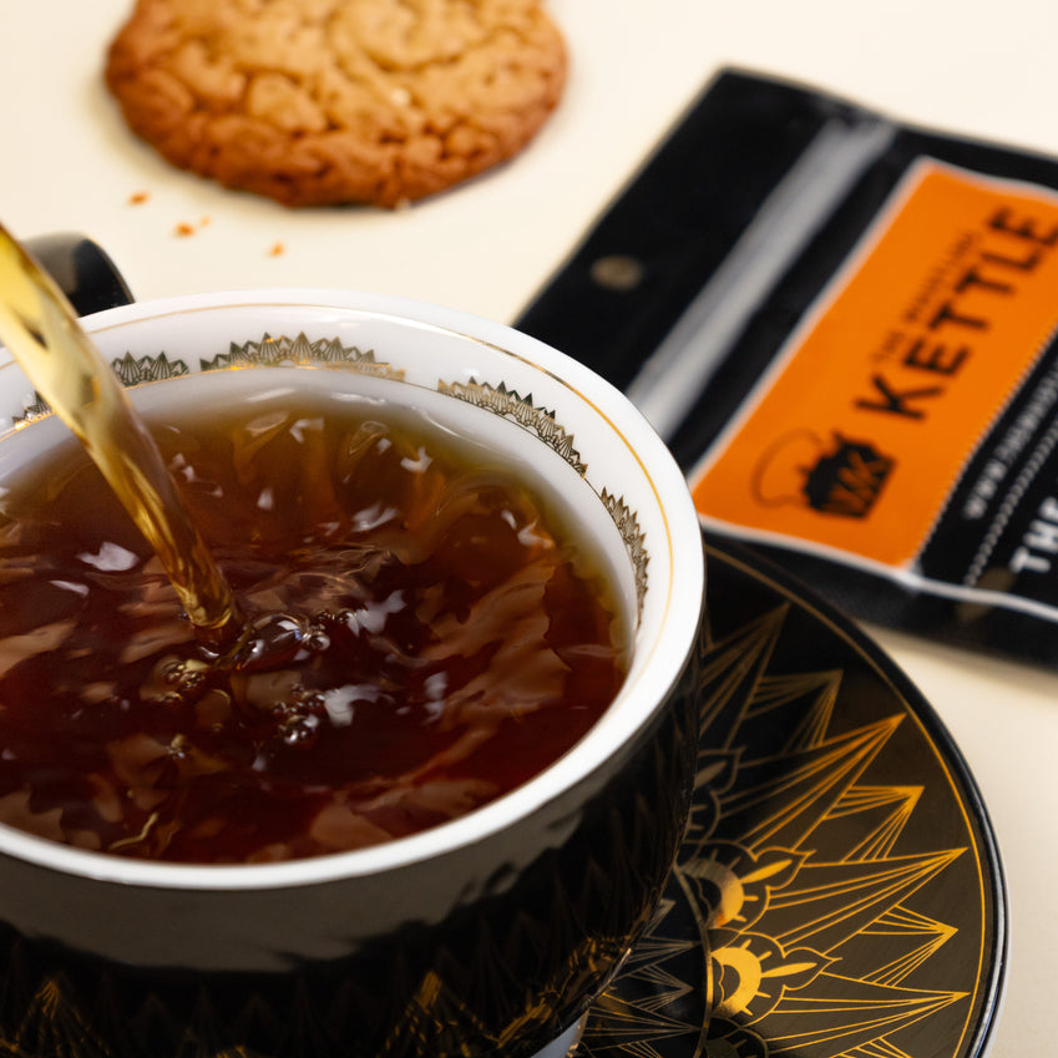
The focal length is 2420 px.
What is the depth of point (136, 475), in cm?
25.0
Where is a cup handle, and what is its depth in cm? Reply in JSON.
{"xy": [77, 272], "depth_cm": 29.1}
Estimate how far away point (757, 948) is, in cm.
26.3
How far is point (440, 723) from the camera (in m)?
0.24
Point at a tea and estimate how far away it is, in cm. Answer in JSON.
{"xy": [325, 668], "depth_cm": 24.7}
